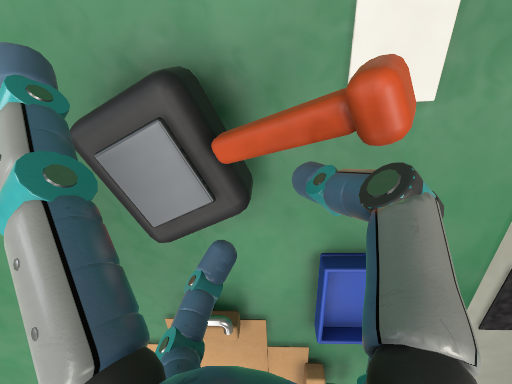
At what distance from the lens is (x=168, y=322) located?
0.36 meters

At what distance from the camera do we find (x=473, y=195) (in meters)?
0.25

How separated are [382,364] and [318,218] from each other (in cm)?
23.5

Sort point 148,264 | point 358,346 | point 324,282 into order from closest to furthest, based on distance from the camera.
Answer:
point 324,282 → point 148,264 → point 358,346

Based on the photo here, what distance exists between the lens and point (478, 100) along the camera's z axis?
21.0 centimetres

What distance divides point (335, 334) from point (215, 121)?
1.002ft

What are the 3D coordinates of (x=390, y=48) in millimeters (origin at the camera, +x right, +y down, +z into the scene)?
(100, -107, 193)

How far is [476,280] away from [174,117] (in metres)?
0.37

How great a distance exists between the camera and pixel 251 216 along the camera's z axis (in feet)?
0.90

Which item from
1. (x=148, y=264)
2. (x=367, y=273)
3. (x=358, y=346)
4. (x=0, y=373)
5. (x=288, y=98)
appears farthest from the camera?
(x=0, y=373)

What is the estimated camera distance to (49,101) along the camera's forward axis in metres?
0.07

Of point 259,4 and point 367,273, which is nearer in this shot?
point 367,273

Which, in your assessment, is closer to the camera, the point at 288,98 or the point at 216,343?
the point at 288,98

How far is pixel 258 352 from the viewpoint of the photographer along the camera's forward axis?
0.39m

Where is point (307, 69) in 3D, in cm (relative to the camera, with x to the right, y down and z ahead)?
(4.1, -9.7, 20.6)

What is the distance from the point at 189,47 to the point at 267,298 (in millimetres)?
291

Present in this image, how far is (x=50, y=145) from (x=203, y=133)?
12.5cm

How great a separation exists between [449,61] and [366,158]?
0.301ft

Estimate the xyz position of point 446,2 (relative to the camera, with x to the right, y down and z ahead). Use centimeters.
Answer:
(13.1, -13.0, 17.9)

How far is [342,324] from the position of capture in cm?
34.4

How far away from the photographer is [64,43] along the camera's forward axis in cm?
20.6

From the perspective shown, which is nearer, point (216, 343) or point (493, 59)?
point (493, 59)

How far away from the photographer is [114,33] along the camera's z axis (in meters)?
0.20
